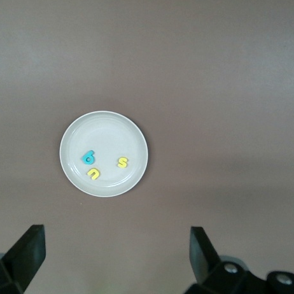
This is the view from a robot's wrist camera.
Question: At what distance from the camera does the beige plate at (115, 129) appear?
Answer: Estimated at 56 cm.

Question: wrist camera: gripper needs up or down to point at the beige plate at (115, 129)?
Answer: Shift up, then it points at the beige plate at (115, 129).

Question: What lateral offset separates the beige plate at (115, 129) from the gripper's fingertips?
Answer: Close to 3 cm left.

